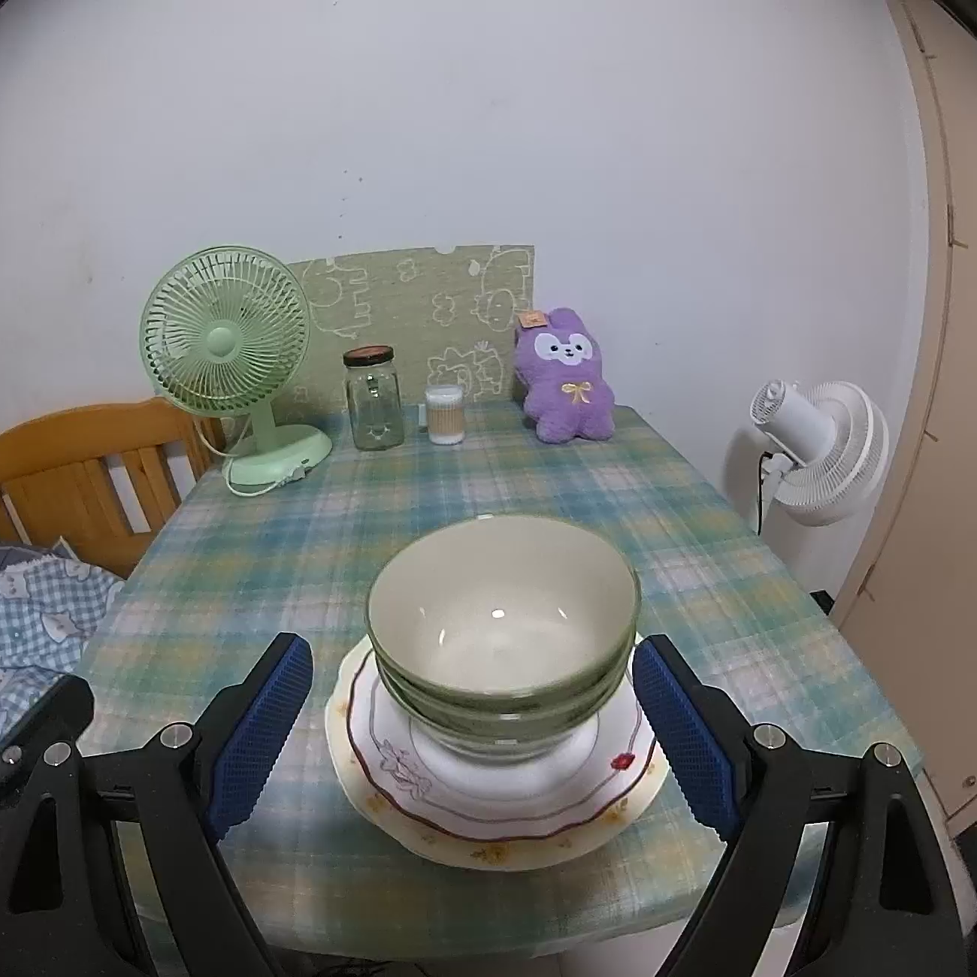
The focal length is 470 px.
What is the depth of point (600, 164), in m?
0.563
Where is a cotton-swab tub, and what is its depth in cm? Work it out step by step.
Location: (444, 413)
Opposite edges: (445, 385), (445, 445)
Size in pixels = 445 - 385 = 60 px
Actual size: about 8.6 cm
Distance from the camera = focal length * actual size / size in pixels = 470 * 8.6 / 60 = 67.4 cm
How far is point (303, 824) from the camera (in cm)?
22.0
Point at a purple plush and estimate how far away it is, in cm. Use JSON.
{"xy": [568, 376], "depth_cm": 63.1}
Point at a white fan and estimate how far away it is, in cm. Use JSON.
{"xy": [824, 451], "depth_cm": 63.8}
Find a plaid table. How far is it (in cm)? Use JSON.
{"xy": [294, 556], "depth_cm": 44.9}
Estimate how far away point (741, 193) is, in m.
0.579
